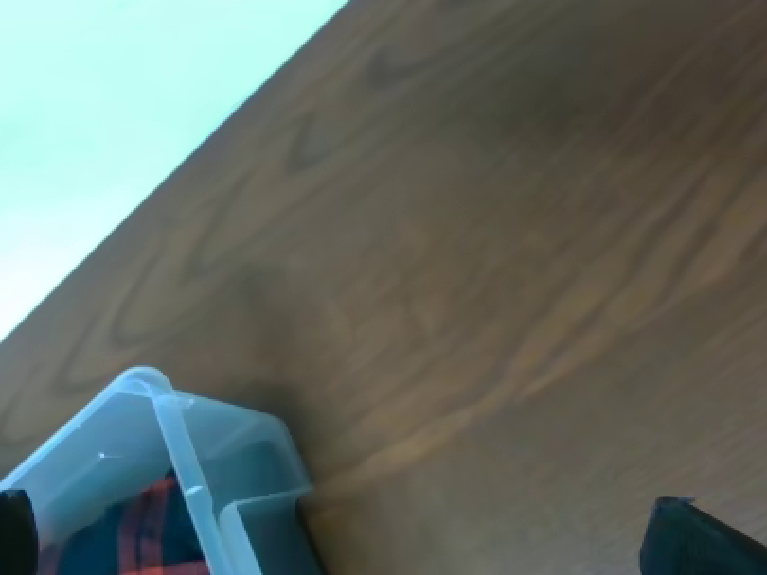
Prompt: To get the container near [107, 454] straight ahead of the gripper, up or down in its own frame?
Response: down

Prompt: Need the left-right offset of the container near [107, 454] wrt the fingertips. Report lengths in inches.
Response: left 6.4 in

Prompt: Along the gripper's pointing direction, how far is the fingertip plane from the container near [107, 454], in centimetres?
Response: 27.2 cm

